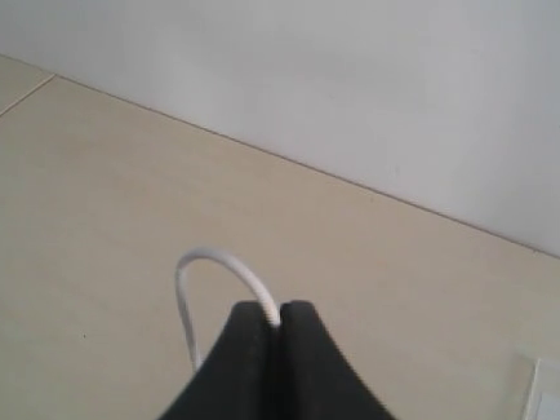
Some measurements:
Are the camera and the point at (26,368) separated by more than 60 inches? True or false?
false
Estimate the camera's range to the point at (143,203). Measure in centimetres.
I'd say 81.4 centimetres.
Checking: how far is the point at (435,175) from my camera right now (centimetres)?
Depth: 69.5 centimetres.
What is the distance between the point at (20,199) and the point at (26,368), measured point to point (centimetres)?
They're about 26.5 centimetres apart.
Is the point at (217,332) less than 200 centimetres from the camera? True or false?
true
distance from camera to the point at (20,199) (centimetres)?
Its depth is about 84.8 centimetres.
